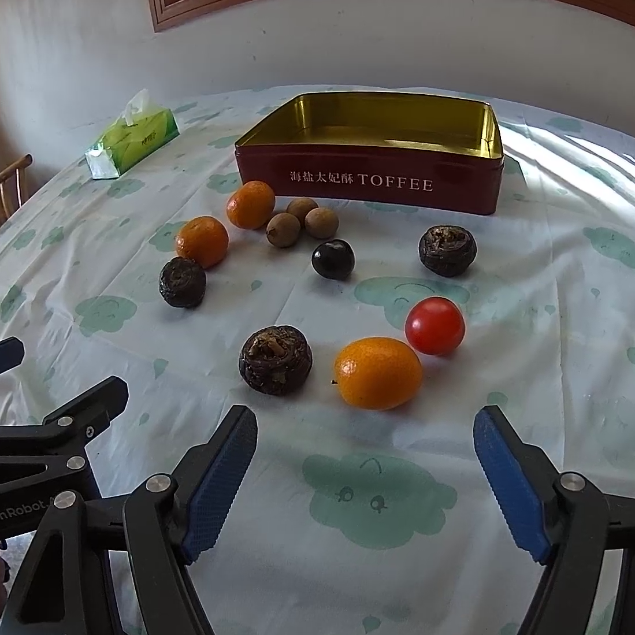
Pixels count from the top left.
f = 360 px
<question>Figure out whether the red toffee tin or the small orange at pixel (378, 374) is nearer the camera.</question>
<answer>That would be the small orange.</answer>
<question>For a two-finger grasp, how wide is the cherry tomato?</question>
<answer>That'd be about 31 mm.</answer>
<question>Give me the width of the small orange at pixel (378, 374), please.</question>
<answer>Roughly 40 mm.</answer>
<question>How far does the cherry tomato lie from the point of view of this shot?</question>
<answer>The depth is 175 mm.</answer>
